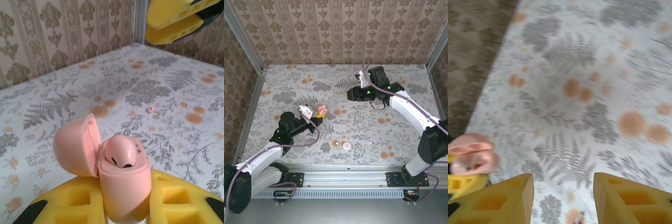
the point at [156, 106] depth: 18 inches
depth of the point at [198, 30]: 8 inches
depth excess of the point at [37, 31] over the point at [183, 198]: 18 inches
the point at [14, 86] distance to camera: 21 inches
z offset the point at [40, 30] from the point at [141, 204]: 19 inches
